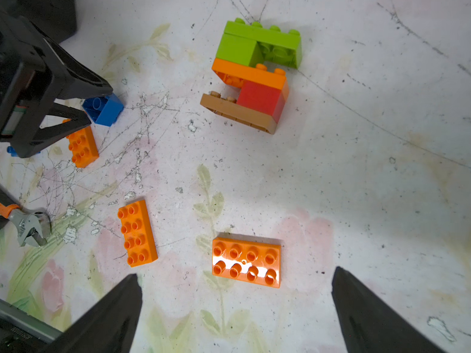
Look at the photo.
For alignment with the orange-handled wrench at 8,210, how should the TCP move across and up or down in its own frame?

13.5 in left, 3.9 in down

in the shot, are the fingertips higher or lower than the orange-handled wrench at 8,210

Lower

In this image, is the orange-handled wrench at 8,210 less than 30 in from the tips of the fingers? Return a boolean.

True

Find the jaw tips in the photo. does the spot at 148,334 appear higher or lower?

Lower

